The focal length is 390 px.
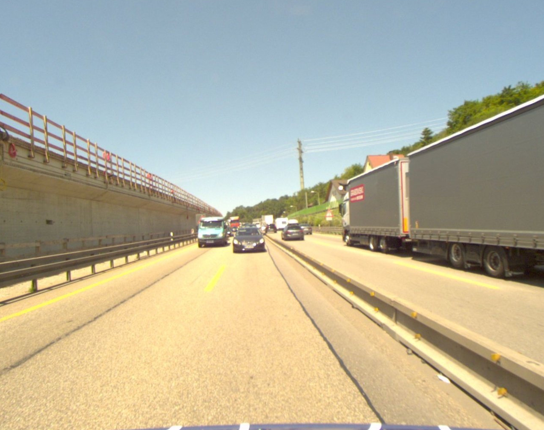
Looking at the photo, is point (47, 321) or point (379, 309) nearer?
point (379, 309)

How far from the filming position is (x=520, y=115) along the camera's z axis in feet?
29.9

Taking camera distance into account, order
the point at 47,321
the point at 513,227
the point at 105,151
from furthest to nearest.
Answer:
the point at 105,151 > the point at 513,227 > the point at 47,321

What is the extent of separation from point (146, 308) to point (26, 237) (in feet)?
35.6

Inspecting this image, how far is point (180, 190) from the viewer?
154 feet

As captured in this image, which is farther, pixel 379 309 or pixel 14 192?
pixel 14 192

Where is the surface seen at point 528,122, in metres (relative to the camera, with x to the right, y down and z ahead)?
(5.43, -1.96, 8.80)

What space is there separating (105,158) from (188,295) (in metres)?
16.0

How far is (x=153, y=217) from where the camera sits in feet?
122

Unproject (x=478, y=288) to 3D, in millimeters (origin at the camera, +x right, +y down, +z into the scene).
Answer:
(4835, 1771, 9533)

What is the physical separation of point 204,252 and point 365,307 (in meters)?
18.8

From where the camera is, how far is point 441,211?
12727mm

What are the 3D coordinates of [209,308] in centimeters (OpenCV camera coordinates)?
(-133, 193, 785)

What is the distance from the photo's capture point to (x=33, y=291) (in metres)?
9.85

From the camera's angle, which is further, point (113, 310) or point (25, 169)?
point (25, 169)

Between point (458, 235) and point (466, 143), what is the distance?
8.44 ft

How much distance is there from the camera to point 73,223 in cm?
1985

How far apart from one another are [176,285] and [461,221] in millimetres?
8338

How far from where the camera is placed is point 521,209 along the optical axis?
9.10m

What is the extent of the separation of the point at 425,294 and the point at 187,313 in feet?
17.5

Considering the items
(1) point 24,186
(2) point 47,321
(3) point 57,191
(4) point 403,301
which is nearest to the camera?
(2) point 47,321

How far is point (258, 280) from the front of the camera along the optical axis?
1162 cm

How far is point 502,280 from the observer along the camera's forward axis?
10500mm
